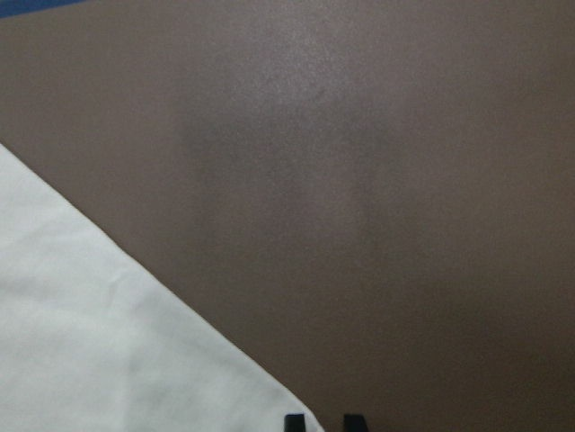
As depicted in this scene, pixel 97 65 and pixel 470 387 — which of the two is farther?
pixel 97 65

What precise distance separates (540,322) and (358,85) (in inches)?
4.69

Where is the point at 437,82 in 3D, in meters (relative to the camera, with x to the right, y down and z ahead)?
(0.064, -0.057, 0.179)

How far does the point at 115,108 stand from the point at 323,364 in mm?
143

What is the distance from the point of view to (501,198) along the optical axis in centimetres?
16.6

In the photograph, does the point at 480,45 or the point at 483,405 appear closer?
the point at 483,405

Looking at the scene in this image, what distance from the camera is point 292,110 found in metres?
0.18

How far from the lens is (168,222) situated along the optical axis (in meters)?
0.18

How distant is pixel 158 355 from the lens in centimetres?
16.3

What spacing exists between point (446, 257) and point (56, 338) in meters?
0.16

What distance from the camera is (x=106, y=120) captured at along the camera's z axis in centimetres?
18.8

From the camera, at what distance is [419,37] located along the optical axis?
18.4cm

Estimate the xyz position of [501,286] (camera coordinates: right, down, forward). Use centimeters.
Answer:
(8.2, 2.8, 15.9)

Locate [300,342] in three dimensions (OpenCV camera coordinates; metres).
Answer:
(0.005, 0.049, 0.161)

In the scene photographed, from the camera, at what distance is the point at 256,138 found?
180 millimetres

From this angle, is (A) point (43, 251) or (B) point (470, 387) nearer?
(B) point (470, 387)

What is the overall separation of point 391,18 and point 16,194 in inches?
7.25

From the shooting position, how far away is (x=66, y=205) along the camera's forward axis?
0.18 meters

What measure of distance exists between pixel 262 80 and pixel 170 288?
98 mm

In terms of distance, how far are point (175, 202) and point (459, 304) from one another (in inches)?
4.79

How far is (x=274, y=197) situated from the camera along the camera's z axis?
0.571ft
